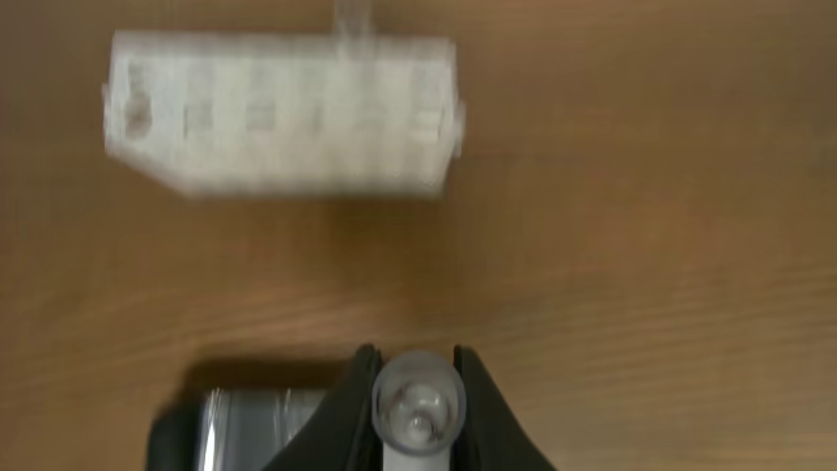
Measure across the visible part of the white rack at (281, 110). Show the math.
Physical size ≈ 12.3 cm
Edges: (283, 35), (283, 194)
Size in pixels = 194 − 35 = 159 px
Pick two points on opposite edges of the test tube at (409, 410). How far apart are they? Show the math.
Physical size ≈ 1.5 cm
Edges: (372, 410), (466, 410)
Size in pixels = 466 − 372 = 94 px
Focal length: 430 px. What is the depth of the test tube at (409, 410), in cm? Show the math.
Depth = focal length × physical size / size in pixels = 430 × 1.5 / 94 = 6.9 cm
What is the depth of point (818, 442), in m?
0.297
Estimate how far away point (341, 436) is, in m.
0.073
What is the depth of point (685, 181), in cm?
32.3
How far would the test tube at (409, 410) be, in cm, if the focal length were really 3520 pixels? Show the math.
Depth = focal length × physical size / size in pixels = 3520 × 1.5 / 94 = 56.2 cm
